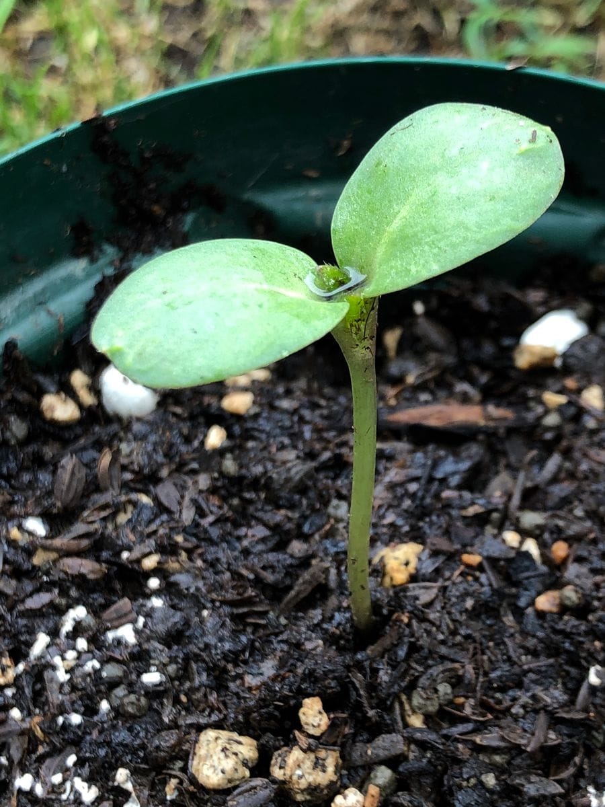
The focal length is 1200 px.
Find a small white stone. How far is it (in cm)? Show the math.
Pixel: (555, 330)
Opposite edges: (519, 339), (585, 323)
Apparent span = √((585 - 519)² + (339 - 323)²) = 68 px
Physical span ≈ 1.1 cm
Depth = focal length × physical span / apparent span = 1200 × 1.1 / 68 = 19.4 cm
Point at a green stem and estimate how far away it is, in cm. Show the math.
Pixel: (364, 448)
Opposite edges: (359, 298), (364, 632)
Apparent span = √((364 - 359)² + (632 - 298)²) = 334 px
Physical span ≈ 3.8 cm
Depth = focal length × physical span / apparent span = 1200 × 3.8 / 334 = 13.7 cm
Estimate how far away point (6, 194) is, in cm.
17.6
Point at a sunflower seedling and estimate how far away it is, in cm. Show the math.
Pixel: (374, 253)
Opposite edges: (148, 386), (548, 128)
Apparent span = √((548 - 148)² + (386 - 128)²) = 476 px
Physical span ≈ 4.9 cm
Depth = focal length × physical span / apparent span = 1200 × 4.9 / 476 = 12.4 cm
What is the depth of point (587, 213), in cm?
19.5
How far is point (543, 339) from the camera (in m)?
0.198
